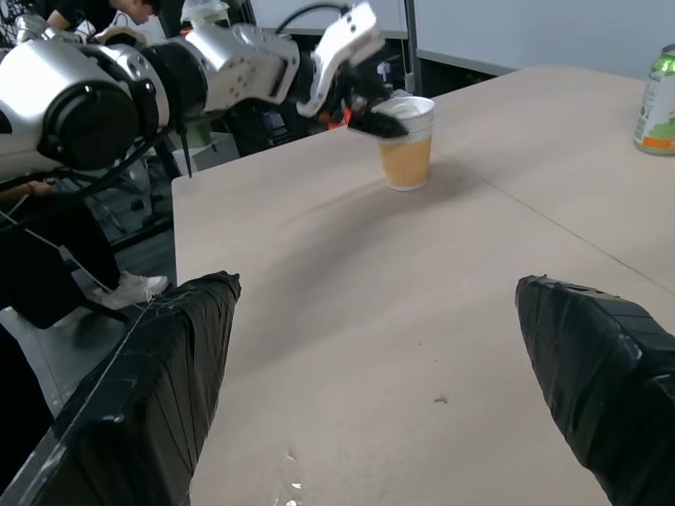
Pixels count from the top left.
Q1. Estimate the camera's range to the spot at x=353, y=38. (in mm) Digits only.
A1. 380

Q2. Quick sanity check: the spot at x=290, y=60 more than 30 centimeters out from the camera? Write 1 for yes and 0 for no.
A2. 1

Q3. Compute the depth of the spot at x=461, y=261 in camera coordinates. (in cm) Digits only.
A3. 38.6

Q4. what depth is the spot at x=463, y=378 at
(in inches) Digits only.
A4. 11.3

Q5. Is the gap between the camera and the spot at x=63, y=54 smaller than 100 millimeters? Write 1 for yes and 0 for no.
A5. 0

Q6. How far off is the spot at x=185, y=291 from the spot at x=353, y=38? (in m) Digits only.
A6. 0.364

